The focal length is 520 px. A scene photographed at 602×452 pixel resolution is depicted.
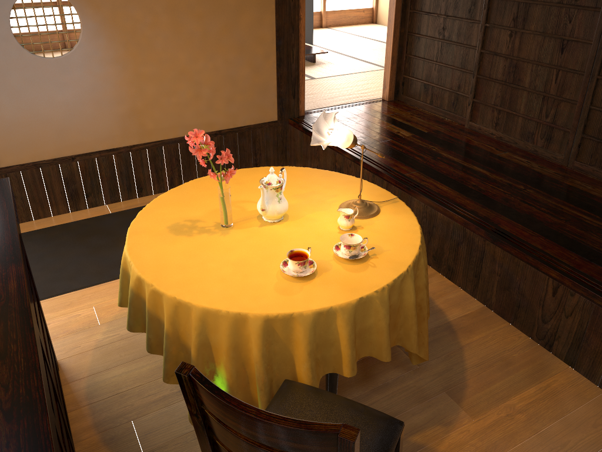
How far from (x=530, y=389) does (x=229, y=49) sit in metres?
3.09

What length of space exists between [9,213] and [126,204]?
7.30 ft

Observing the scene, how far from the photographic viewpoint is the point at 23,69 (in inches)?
134

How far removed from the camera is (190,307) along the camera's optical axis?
1855 mm

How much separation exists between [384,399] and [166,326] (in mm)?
1057

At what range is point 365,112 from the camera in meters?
4.69

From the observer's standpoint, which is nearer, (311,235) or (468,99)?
(311,235)

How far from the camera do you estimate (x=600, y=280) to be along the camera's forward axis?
2405mm

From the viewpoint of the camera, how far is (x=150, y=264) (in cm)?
206

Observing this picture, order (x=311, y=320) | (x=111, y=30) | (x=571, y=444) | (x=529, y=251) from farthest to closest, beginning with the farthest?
(x=111, y=30), (x=529, y=251), (x=571, y=444), (x=311, y=320)

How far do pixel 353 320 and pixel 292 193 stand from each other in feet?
3.04

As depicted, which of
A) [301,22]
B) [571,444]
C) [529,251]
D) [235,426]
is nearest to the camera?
[235,426]

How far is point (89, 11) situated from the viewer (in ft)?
11.3

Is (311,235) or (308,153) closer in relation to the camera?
(311,235)

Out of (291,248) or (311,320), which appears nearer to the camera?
(311,320)

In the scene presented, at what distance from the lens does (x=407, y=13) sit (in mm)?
4677

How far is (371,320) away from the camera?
195cm

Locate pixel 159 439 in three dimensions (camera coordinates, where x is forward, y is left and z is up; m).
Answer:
(2.16, 0.59, -0.95)

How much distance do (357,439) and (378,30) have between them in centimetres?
861

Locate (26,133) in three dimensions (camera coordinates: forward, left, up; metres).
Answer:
(3.56, 1.88, 0.53)

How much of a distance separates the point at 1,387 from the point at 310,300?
1.00m

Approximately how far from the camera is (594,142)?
3401mm

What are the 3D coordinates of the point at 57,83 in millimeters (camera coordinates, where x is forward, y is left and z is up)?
(3535, 1649, 861)
